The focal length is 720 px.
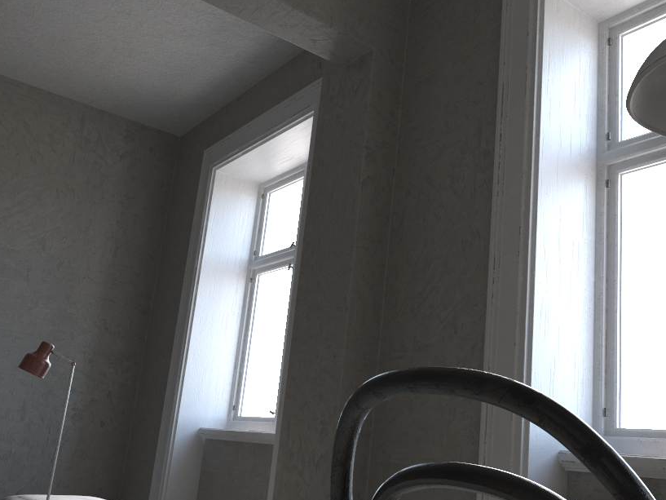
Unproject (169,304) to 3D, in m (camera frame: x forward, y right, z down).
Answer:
(5.62, -1.25, 0.42)

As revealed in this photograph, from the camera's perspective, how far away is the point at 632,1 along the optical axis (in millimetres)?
2981

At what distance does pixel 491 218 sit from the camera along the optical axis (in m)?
2.86

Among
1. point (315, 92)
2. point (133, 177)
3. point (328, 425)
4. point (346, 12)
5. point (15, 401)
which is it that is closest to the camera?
point (328, 425)

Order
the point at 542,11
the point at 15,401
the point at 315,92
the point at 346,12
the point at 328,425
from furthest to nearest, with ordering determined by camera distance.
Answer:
the point at 15,401
the point at 315,92
the point at 346,12
the point at 328,425
the point at 542,11

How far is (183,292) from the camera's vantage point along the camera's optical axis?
17.5 feet

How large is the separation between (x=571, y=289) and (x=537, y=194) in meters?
0.39

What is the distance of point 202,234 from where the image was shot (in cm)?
533

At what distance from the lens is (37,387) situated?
5.34 metres

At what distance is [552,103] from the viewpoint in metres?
2.87

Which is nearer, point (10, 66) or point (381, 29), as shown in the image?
point (381, 29)

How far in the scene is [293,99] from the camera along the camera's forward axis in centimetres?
460

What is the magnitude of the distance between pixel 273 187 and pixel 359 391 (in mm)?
4892

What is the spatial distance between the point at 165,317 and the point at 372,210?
2.72 meters

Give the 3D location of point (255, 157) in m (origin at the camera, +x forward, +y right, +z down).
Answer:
(5.13, -0.54, -0.64)

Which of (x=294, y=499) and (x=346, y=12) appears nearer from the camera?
(x=294, y=499)

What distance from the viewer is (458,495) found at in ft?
8.84

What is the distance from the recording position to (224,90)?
5.38 m

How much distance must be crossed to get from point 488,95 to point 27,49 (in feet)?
11.5

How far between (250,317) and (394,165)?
219cm

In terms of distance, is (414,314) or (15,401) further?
(15,401)

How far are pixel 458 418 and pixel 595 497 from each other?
59 centimetres

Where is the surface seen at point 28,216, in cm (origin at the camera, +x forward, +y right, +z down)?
(551, -223, -24)
